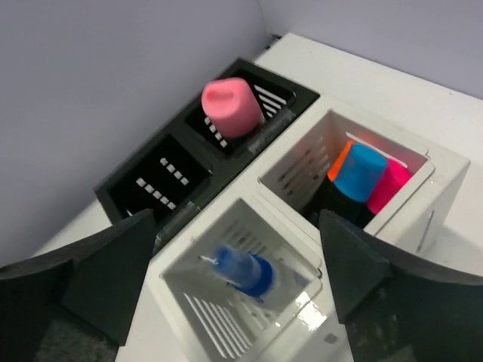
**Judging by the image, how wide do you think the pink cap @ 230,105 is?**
It measures about 0.040 metres.

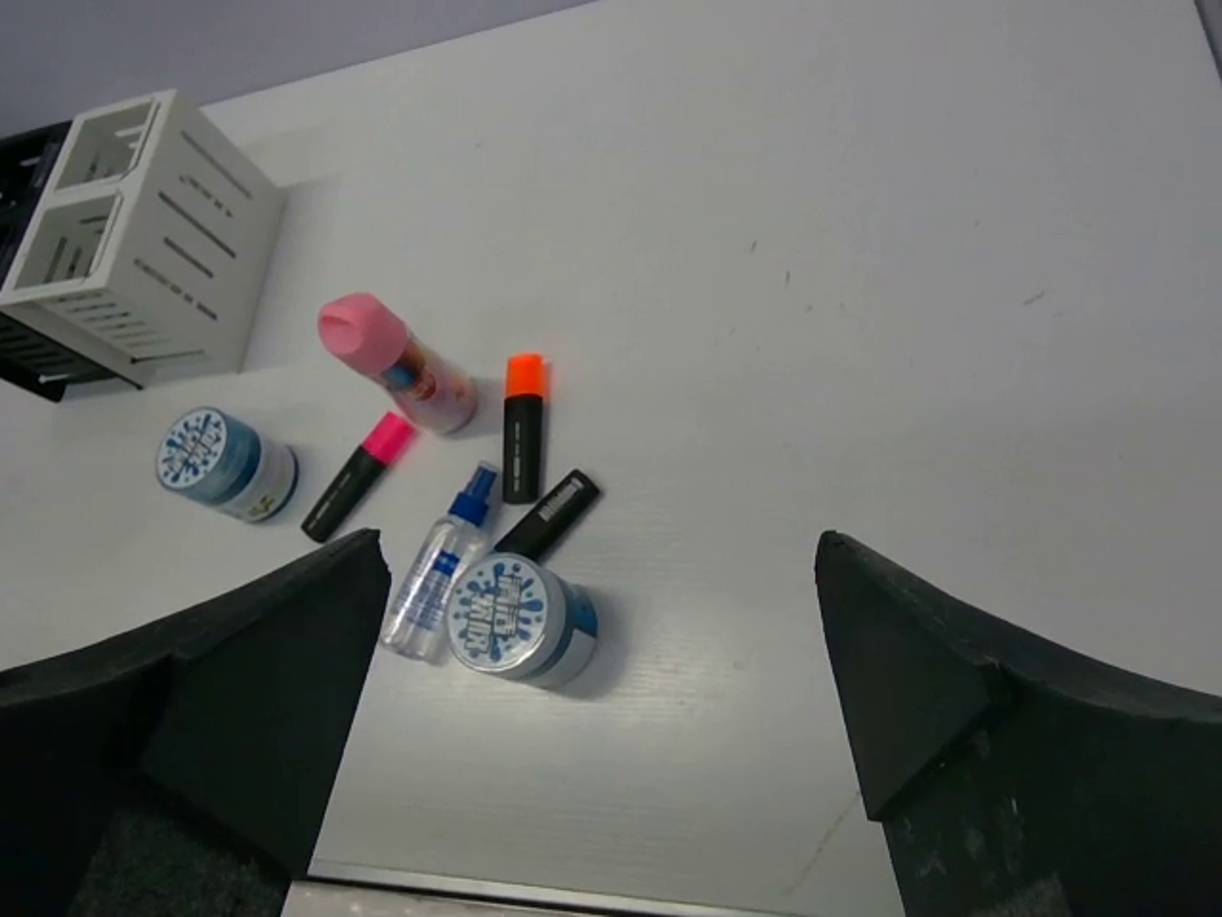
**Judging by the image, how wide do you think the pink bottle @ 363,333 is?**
It measures about 0.036 metres.

